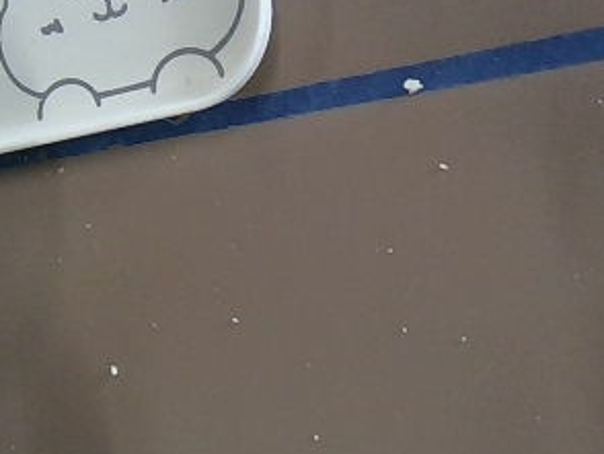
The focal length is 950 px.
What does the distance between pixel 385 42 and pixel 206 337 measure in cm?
13.0

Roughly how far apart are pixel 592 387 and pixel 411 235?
0.07m

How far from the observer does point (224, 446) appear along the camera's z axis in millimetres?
363

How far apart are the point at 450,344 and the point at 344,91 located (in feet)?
0.30

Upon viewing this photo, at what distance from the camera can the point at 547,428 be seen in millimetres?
306

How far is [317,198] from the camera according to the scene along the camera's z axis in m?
0.33

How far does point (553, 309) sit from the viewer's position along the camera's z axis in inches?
11.83

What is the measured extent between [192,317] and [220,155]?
0.06 meters

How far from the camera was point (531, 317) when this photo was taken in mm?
304

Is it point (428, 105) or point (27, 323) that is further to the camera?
point (27, 323)

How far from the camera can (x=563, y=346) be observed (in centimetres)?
30.0

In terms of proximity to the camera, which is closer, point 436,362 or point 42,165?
point 436,362

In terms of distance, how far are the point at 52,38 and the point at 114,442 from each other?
0.540ft

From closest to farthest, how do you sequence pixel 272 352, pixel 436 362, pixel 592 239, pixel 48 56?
pixel 592 239
pixel 436 362
pixel 272 352
pixel 48 56

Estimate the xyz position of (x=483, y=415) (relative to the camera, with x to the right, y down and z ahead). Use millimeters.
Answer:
(60, 63, 315)

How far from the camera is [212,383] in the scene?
36.2 cm

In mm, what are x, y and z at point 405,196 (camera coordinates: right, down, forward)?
(35, -10, 318)

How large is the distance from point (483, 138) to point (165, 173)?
0.12 meters

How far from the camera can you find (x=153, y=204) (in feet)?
1.19

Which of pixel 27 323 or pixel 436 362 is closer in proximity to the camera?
pixel 436 362

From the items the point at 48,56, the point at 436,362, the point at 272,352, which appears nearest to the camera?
the point at 436,362

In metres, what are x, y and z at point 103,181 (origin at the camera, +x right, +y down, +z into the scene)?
(-0.078, -0.018, 0.373)

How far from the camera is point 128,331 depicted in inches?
14.84
